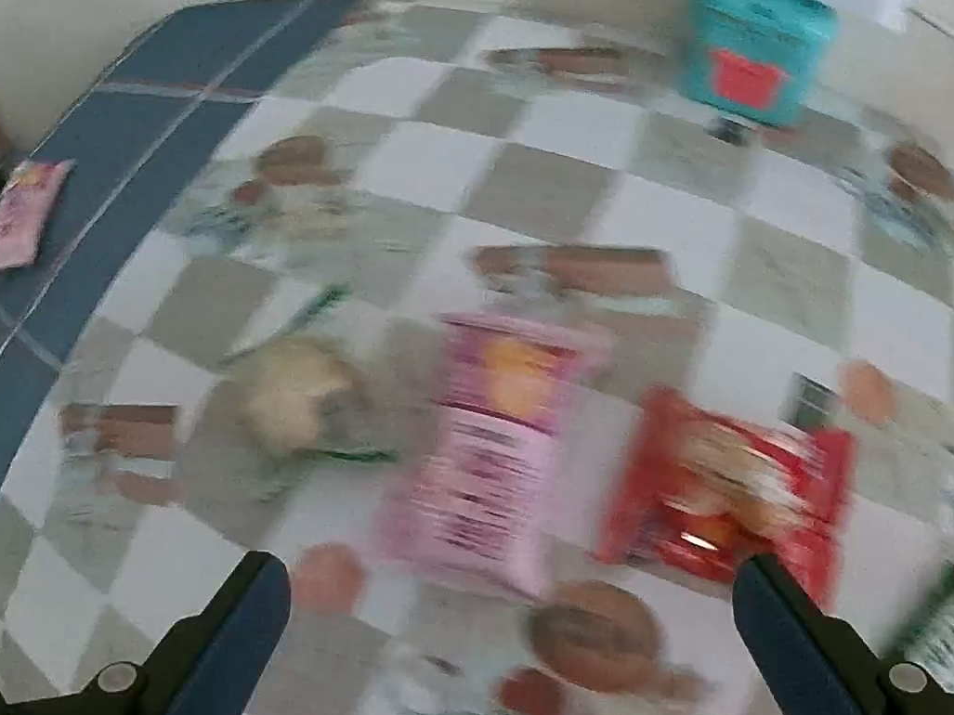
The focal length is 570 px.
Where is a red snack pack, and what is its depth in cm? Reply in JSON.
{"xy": [708, 493], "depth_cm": 18.5}
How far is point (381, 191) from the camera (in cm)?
28.3
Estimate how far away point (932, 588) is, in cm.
18.5
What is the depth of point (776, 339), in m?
0.235
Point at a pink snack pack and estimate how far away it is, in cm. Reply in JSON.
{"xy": [465, 518], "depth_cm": 18.2}
